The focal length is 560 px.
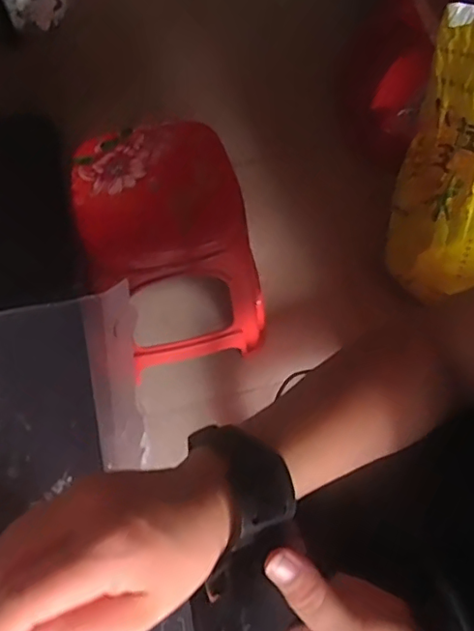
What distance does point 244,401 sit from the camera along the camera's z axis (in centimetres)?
125.1

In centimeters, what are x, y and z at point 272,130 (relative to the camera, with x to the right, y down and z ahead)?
(14.8, -77.8, 230.7)

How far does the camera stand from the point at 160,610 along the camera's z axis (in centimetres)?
25.9

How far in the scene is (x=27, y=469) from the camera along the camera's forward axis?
0.422 m

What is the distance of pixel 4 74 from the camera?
173.6cm

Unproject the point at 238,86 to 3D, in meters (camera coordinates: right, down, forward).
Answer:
(0.005, -0.931, 2.213)

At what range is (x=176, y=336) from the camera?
1202 mm

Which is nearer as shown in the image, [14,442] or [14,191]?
[14,442]

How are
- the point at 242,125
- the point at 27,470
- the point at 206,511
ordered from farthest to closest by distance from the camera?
the point at 242,125 → the point at 27,470 → the point at 206,511

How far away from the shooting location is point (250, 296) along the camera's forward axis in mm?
1078

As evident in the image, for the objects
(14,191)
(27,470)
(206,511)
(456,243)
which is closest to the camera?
(206,511)

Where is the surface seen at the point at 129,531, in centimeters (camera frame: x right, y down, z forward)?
(-4.5, 9.0, 24.4)

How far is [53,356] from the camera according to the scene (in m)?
0.455

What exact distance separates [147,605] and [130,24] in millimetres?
2355

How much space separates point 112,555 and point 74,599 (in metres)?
0.022

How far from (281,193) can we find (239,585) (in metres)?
1.395

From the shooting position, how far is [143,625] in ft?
0.840

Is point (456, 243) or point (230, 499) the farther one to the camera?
point (456, 243)

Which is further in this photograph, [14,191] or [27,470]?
[14,191]

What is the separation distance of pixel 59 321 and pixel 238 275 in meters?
0.573

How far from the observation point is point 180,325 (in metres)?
1.206

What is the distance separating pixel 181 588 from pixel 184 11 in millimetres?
2219

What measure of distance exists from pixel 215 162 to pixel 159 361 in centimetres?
42.2
